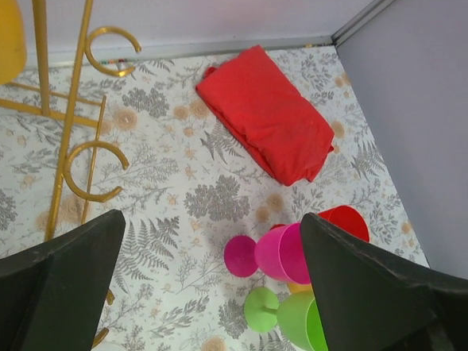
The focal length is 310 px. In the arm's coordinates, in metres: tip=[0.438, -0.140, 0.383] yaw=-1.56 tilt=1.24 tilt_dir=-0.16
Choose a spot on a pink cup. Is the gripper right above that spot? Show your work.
Pink cup: pixel (272, 252)
Spot straight below the gripper: (103, 259)
Offset right in the picture: about 0.194 m
Offset up in the picture: about 0.007 m
Picture right, in the arm's axes = (cos(yaw), sin(yaw)) = (cos(-1.56), sin(-1.56)) = (0.011, -1.000)
Picture up, in the arm's axes = (-sin(yaw), cos(yaw)) = (1.000, 0.011)
Move = offset right * picture right + offset up * picture up = 0.194 * (0.011, -1.000) + 0.007 * (1.000, 0.011) = (0.009, -0.194) m
New position = tip + move = (0.438, -0.140) + (0.009, -0.194) = (0.447, -0.334) m
Length of the move = sqrt(0.009^2 + (-0.194)^2) = 0.194 m
Lined up (within 0.02 m)? 0.194 >= 0.02, so no
